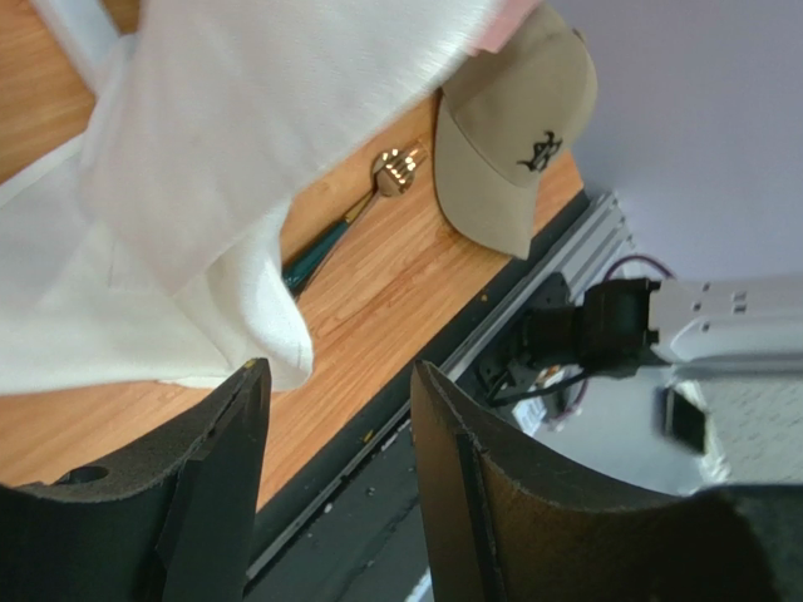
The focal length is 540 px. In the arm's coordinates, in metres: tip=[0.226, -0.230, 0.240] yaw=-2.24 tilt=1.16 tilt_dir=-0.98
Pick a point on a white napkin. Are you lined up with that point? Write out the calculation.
White napkin: pixel (50, 295)
Where the gripper would land if it went straight down: (121, 388)
Offset right in the picture ≈ -0.046 m
Offset up in the picture ≈ 0.053 m
Picture right, in the arm's axes = (cos(yaw), sin(yaw)) = (cos(-2.24), sin(-2.24)) = (-0.620, -0.784)
Picture up, in the arm's axes = (-sin(yaw), cos(yaw)) = (0.784, -0.620)
Move = offset right · picture right + offset up · picture up = -0.046 · (-0.620, -0.784) + 0.053 · (0.784, -0.620) = (0.070, 0.003) m
Goal = tip + move = (0.226, -0.230) + (0.070, 0.003) = (0.296, -0.227) m
Distance to move = √(0.070² + 0.003²) = 0.070 m
Lined up (within 0.02 m)? 0.070 ≥ 0.02, so no
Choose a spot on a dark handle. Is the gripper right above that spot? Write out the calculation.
Dark handle: pixel (299, 270)
Where the gripper would land if it went straight down: (121, 388)
Offset right in the picture ≈ 0.122 m
Offset up in the picture ≈ 0.094 m
Picture right, in the arm's axes = (cos(yaw), sin(yaw)) = (cos(-2.24), sin(-2.24)) = (-0.620, -0.784)
Picture up, in the arm's axes = (-sin(yaw), cos(yaw)) = (0.784, -0.620)
Move = offset right · picture right + offset up · picture up = 0.122 · (-0.620, -0.784) + 0.094 · (0.784, -0.620) = (-0.002, -0.154) m
Goal = tip + move = (0.226, -0.230) + (-0.002, -0.154) = (0.224, -0.384) m
Distance to move = √((-0.002)² + (-0.154)²) = 0.154 m
Lined up (within 0.02 m)? 0.154 ≥ 0.02, so no
